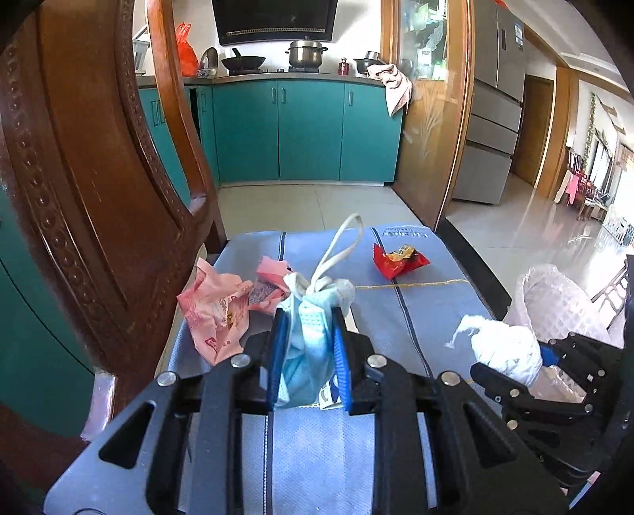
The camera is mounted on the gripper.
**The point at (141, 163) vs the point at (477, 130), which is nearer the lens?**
the point at (141, 163)

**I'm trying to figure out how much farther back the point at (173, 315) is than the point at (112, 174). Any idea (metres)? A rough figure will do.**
0.06 meters

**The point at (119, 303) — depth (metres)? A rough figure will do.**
0.14 meters

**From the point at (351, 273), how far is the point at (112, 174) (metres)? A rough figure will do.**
0.31 meters

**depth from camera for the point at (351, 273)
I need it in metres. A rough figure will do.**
0.34 meters

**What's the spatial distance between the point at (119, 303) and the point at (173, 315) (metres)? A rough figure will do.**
0.07 meters

